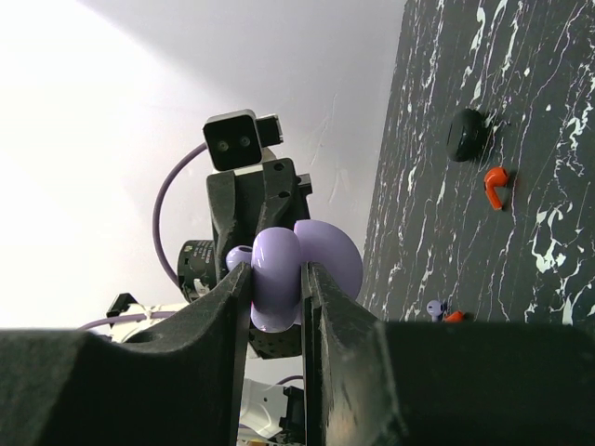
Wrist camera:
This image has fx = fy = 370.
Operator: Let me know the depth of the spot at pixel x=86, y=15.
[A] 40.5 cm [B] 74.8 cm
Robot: B
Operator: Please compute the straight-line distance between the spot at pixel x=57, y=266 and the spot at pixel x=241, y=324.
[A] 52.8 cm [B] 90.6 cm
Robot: B
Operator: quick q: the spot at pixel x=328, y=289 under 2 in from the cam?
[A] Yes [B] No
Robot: B
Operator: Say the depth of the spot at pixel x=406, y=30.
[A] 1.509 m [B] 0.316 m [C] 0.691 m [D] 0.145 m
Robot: C
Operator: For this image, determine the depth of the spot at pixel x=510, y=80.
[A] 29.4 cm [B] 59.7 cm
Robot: A
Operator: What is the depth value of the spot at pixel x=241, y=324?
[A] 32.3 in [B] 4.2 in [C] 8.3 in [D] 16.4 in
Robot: B
